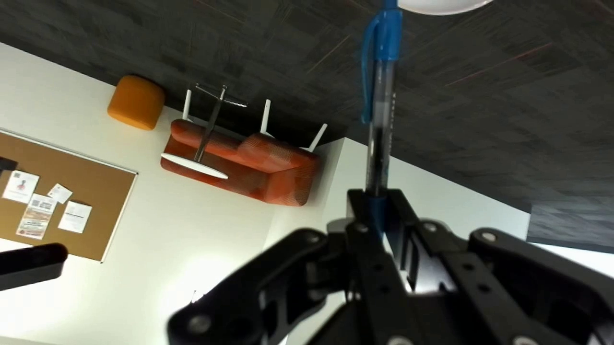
The pen at <382, 96> is at a depth of 0.15 m.
A string stretched from pixel <353, 203> to pixel <167, 299> would measure 4.72 m.
Relative to the camera, pixel <6, 135> sits at a depth of 3.89 m.
